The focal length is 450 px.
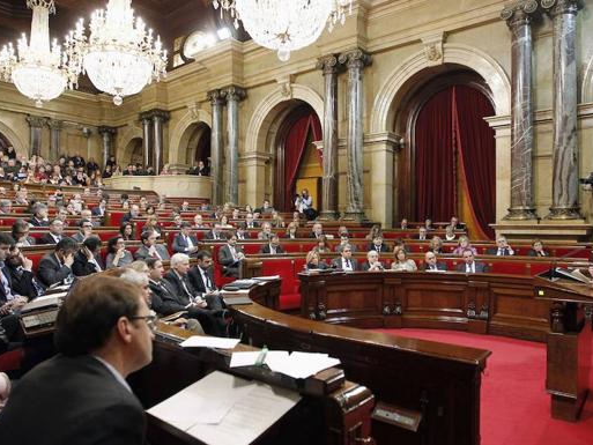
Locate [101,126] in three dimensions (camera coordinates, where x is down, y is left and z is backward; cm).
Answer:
(-395, 802, -1884)

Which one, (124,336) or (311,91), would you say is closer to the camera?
(124,336)

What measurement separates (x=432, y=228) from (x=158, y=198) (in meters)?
8.17

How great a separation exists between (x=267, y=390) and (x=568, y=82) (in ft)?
27.7

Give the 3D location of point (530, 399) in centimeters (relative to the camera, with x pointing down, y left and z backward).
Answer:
(130, -172, -321)

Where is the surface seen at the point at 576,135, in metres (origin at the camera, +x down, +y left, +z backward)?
(-1.53, -4.93, -7.66)

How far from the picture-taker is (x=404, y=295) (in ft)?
18.5

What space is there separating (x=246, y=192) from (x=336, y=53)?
4984mm

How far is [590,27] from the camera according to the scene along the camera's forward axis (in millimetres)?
7814

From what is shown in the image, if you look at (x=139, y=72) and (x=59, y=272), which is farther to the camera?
(x=139, y=72)

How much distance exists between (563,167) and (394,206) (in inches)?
163

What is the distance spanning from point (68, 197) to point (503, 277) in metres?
10.7

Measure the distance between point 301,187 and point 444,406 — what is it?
12206mm

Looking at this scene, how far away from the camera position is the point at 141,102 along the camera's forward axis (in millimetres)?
17153

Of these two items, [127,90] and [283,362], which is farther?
[127,90]

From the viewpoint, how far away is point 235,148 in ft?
44.6

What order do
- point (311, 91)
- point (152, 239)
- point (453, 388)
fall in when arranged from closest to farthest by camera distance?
point (453, 388) → point (152, 239) → point (311, 91)

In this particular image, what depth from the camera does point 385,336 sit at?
2092 millimetres

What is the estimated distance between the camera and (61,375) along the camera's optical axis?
947 millimetres

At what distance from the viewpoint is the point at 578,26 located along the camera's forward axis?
790cm

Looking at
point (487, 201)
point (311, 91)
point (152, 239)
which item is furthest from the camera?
point (311, 91)

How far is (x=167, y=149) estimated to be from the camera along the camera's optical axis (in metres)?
16.5

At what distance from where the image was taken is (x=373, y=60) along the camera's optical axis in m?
10.9
